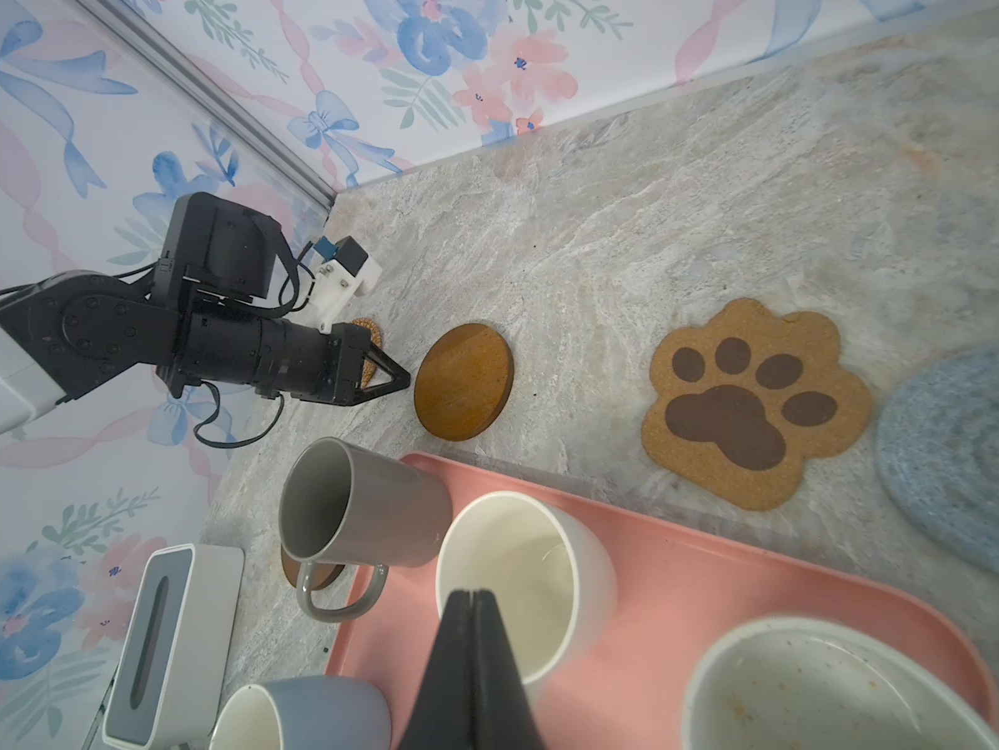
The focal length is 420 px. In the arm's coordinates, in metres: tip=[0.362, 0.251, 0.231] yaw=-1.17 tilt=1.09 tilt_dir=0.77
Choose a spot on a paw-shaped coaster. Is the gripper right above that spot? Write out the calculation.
Paw-shaped coaster: at (762, 404)
Where the gripper would land: (667, 617)
Error right in the picture ≈ 0.080 m
Error up in the picture ≈ 0.106 m
Picture right, in the arm's axes = (cos(yaw), sin(yaw)) = (cos(-1.17), sin(-1.17)) = (0.390, -0.921)
Picture up, in the arm's axes = (-sin(yaw), cos(yaw)) = (0.921, 0.390)
Move = error right · picture right + error up · picture up = 0.080 · (0.390, -0.921) + 0.106 · (0.921, 0.390) = (0.129, -0.032) m
New position = tip + move = (0.362, 0.251) + (0.129, -0.032) = (0.491, 0.219) m
Length of the move = √(0.129² + (-0.032)²) = 0.133 m
Lined up (within 0.02 m)? 0.133 ≥ 0.02, so no
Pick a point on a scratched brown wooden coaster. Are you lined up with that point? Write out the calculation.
Scratched brown wooden coaster: at (466, 370)
Where the gripper would land: (667, 617)
Error right in the picture ≈ -0.134 m
Error up in the picture ≈ 0.193 m
Picture right, in the arm's axes = (cos(yaw), sin(yaw)) = (cos(-1.17), sin(-1.17)) = (0.390, -0.921)
Picture up, in the arm's axes = (-sin(yaw), cos(yaw)) = (0.921, 0.390)
Move = error right · picture right + error up · picture up = -0.134 · (0.390, -0.921) + 0.193 · (0.921, 0.390) = (0.125, 0.199) m
New position = tip + move = (0.362, 0.251) + (0.125, 0.199) = (0.487, 0.450) m
Length of the move = √(0.125² + 0.199²) = 0.235 m
Lined up (within 0.02 m)? 0.235 ≥ 0.02, so no
